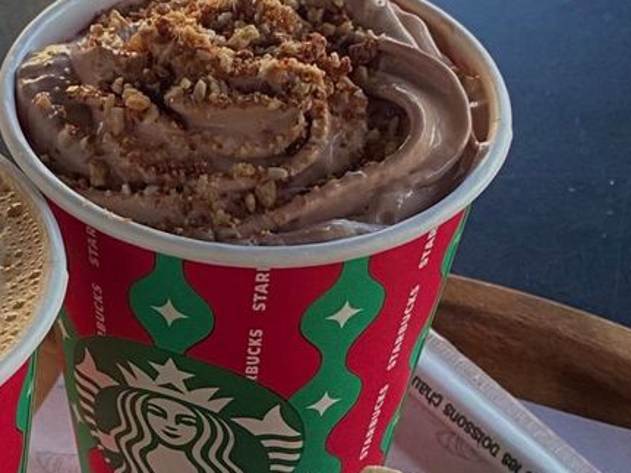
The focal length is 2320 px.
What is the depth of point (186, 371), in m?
0.420
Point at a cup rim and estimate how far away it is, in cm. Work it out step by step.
Pixel: (237, 251)
Endpoints: (0, 71), (501, 158)
Apparent size = sqrt((501 - 0)^2 + (158 - 71)^2) = 508 px
Actual size ≈ 9.1 cm
Depth = focal length * actual size / apparent size = 2320 * 9.1 / 508 = 41.6 cm
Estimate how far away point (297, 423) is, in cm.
43.0
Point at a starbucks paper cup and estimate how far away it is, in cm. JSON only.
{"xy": [234, 337], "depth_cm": 40.9}
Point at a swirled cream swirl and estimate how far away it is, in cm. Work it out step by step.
Pixel: (254, 112)
Endpoints: (21, 107), (482, 112)
Apparent size = sqrt((482 - 21)^2 + (112 - 107)^2) = 461 px
Actual size ≈ 8.1 cm
Depth = focal length * actual size / apparent size = 2320 * 8.1 / 461 = 40.8 cm
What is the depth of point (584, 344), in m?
0.500
